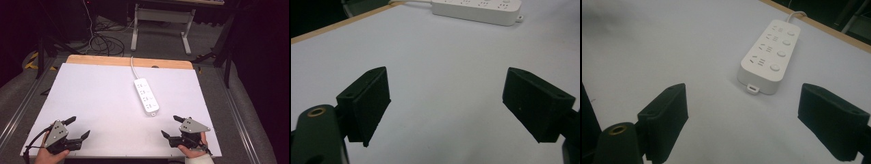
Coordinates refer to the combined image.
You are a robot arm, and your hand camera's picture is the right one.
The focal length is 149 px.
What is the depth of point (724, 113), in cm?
20.1
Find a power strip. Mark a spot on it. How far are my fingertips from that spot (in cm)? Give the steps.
Where the fingertips would meet: pixel (738, 90), depth ≈ 11.2 cm
Power strip: pixel (767, 56), depth ≈ 24.4 cm
Ahead = object depth - fingertip depth = 24.4 - 11.2 = 13.2 cm
Right of the fingertips ≈ 5.9 cm
Down from the fingertips ≈ -4.7 cm
Total distance = √(ahead² + right² + down²) = √(13.2² + 5.9² + (-4.7)²) = 15.2 cm
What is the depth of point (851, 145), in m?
0.07
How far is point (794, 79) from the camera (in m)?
0.26
